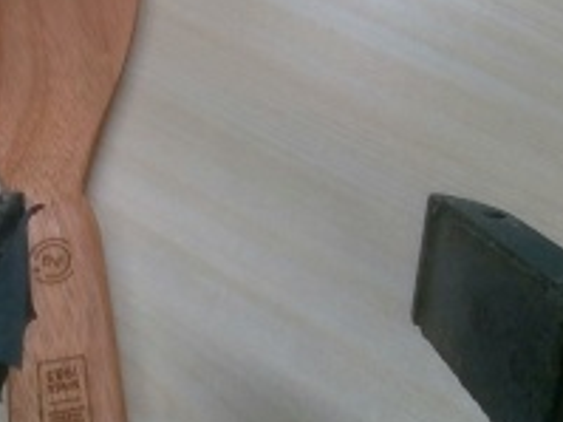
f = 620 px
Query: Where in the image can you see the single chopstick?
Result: not visible
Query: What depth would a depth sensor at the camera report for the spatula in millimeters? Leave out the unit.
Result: 170
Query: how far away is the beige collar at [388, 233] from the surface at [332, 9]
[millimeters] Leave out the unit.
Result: no beige collar in this image
